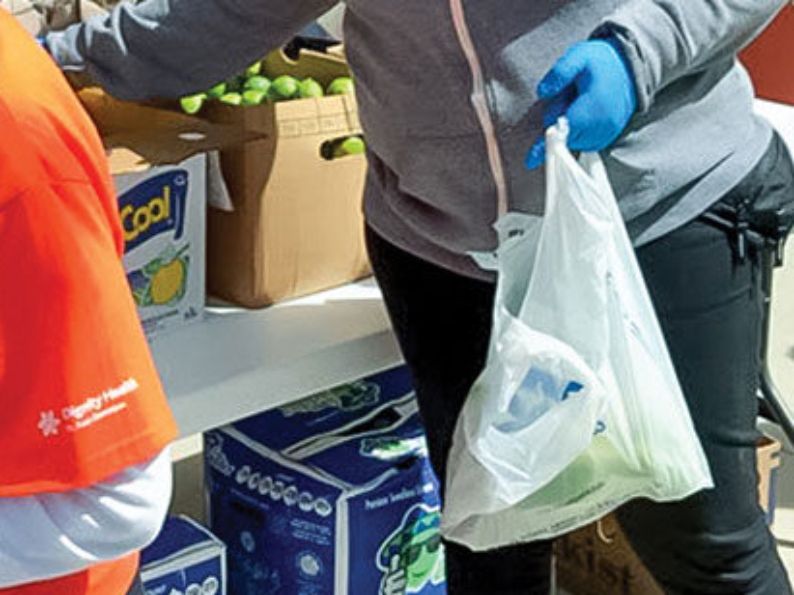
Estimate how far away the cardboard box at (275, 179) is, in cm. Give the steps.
Edge pixels: (275, 52), (289, 300)
Real span ≈ 36.4 cm
Span in pixels = √((289 - 275)² + (300 - 52)²) = 248 px
Focal length ≈ 1760 px
Distance = focal length × real span / span in pixels = 1760 × 36.4 / 248 = 258.3 cm
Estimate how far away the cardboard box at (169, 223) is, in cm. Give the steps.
Edge pixels: (90, 87), (156, 329)
Real span ≈ 34.8 cm
Span in pixels = √((156 - 90)² + (329 - 87)²) = 251 px
Distance = focal length × real span / span in pixels = 1760 × 34.8 / 251 = 244.0 cm
